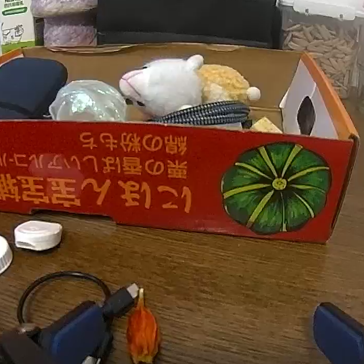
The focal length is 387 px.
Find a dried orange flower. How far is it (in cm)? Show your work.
Location: (143, 333)
Endpoints: (126, 327), (159, 327)
Size in the image = 159 - 126 = 33 px
Real size ≈ 1.4 cm
Distance from the camera = focal length * real size / size in the image = 387 * 1.4 / 33 = 16.4 cm
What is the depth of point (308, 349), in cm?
16.6
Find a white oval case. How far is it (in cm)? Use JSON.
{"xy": [38, 236], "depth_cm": 20.2}
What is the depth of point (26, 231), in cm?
20.2
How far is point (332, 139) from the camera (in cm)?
18.6
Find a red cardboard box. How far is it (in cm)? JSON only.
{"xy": [105, 183], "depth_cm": 21.4}
